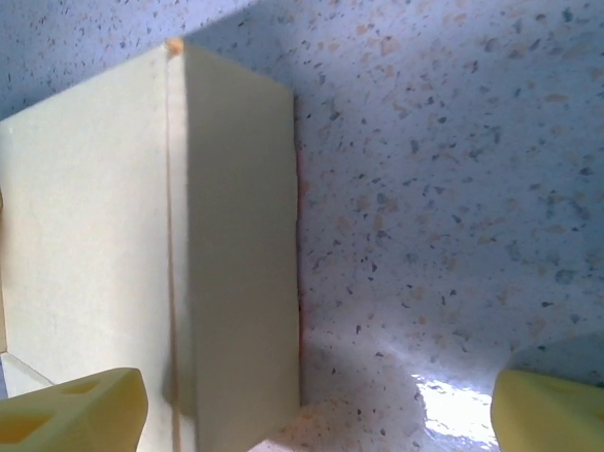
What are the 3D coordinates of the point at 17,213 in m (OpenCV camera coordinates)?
(-0.116, -0.005, 0.166)

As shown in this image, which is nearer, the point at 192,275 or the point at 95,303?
the point at 192,275

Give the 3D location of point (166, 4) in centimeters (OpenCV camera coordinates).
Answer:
(-5.3, -8.7, 16.1)

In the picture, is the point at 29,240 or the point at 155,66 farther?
the point at 29,240

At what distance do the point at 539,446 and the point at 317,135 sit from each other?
0.300 feet

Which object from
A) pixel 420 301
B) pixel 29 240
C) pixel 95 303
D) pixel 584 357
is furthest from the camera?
pixel 29 240

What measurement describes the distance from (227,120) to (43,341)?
119 millimetres

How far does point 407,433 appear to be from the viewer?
0.11m

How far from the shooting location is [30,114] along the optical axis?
0.485ft

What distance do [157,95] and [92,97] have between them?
0.03 m

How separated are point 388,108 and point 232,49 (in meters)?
0.07

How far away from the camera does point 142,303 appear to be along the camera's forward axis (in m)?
0.10

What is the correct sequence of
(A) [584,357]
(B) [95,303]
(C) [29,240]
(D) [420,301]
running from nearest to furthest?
1. (A) [584,357]
2. (D) [420,301]
3. (B) [95,303]
4. (C) [29,240]

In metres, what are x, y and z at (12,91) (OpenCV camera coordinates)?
(-0.190, -0.089, 0.271)

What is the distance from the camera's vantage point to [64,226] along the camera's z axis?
135mm

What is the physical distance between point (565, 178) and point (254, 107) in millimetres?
76

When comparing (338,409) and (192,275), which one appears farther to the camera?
(338,409)

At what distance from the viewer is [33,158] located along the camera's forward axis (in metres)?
0.15

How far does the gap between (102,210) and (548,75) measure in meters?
0.12

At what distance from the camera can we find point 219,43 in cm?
14.3

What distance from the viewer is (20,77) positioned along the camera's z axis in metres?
0.26

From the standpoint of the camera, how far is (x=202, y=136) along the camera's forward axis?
3.76 inches

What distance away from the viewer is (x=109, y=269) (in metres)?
0.12
